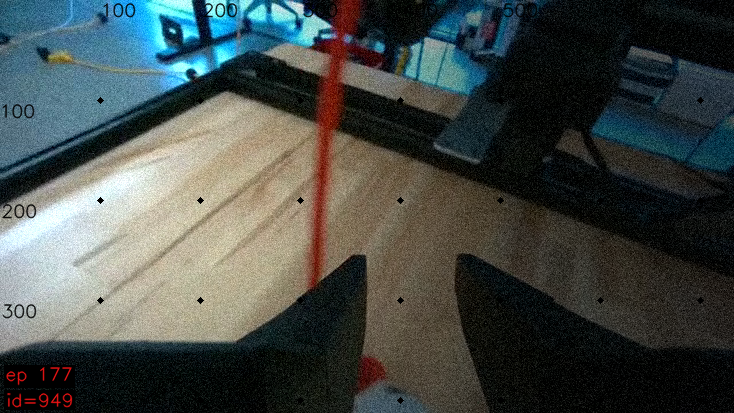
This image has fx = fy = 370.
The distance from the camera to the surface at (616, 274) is 309 mm.
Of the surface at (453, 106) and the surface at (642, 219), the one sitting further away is the surface at (453, 106).
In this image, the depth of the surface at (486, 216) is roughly 345 mm.
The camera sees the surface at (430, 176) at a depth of 381 mm.
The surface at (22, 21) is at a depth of 2605 mm.
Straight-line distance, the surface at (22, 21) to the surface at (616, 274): 3781 mm.
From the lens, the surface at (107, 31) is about 2642 mm away.
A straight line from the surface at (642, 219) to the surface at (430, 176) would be 195 mm long.
